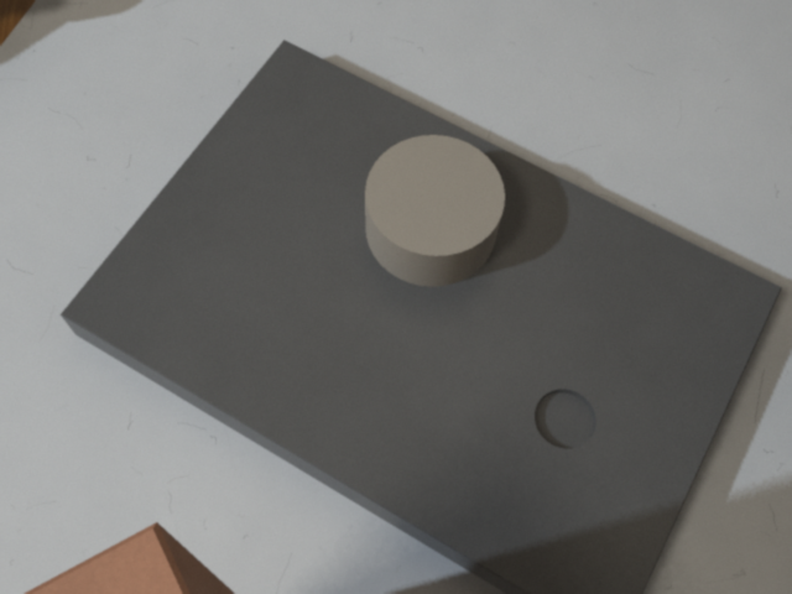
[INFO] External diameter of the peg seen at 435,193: 5cm
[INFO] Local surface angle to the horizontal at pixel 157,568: 0°
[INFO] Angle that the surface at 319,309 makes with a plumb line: 90°
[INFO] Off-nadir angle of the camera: 24°
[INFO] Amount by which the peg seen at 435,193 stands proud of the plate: 2cm
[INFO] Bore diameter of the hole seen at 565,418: 2cm
